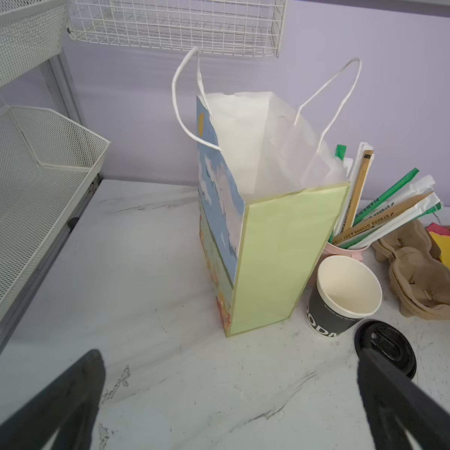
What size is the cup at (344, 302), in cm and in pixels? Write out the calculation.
Real size ≈ 11.2 cm
Edges: (335, 336), (356, 260)
Apparent size = sqrt((356 - 335)^2 + (336 - 260)^2) = 79 px
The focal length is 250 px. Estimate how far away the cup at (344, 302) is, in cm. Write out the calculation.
Distance from the camera = focal length * real size / apparent size = 250 * 11.2 / 79 = 35.4 cm
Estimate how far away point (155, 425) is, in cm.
32.2
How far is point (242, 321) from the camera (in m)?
0.370
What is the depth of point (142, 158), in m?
0.630
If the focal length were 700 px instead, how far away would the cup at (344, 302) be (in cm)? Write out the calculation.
Distance from the camera = focal length * real size / apparent size = 700 * 11.2 / 79 = 99.2 cm
